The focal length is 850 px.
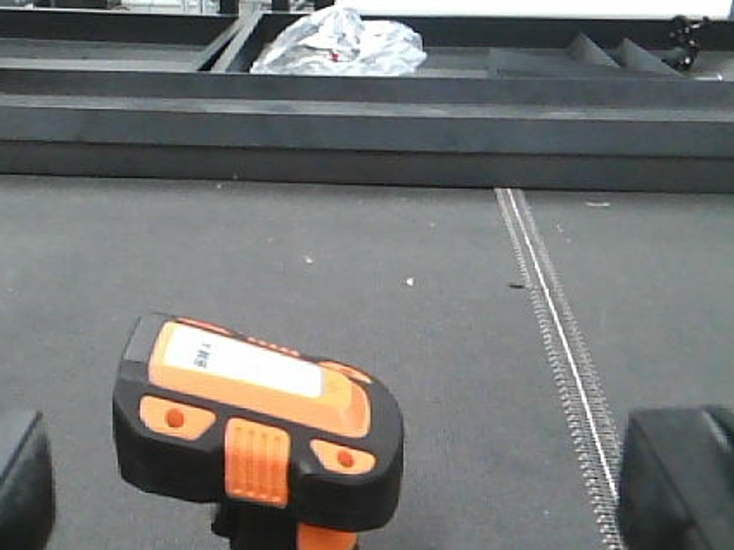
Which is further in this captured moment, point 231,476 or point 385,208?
point 385,208

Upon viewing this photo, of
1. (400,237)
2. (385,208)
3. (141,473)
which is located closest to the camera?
(141,473)

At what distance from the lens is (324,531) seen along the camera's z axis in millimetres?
312

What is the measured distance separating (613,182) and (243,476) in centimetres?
70.5

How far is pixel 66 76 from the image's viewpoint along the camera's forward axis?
113.1 cm

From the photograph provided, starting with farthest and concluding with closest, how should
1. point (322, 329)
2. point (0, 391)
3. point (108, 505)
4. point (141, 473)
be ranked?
point (322, 329), point (0, 391), point (108, 505), point (141, 473)

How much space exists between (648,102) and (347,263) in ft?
1.955

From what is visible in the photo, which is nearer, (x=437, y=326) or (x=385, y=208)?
(x=437, y=326)

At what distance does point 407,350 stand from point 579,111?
1.970 ft

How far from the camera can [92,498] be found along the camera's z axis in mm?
490

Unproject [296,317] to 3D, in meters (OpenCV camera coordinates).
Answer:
(-0.055, 0.033, 0.668)

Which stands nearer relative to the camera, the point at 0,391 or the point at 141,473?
the point at 141,473

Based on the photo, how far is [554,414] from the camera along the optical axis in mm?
575

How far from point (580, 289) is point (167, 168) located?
0.450 meters

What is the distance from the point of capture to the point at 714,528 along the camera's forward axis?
0.306 feet

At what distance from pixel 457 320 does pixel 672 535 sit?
577 mm

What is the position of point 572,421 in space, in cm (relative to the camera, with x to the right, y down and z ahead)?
(13.2, 9.4, 57.0)

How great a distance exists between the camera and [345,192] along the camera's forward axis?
34.91 inches

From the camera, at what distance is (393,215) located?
84.1cm

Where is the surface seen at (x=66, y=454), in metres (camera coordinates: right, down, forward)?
(-0.183, 0.109, 0.521)

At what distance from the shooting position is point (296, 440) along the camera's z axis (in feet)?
0.942

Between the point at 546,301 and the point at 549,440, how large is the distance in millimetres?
173

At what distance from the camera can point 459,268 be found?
29.35 inches
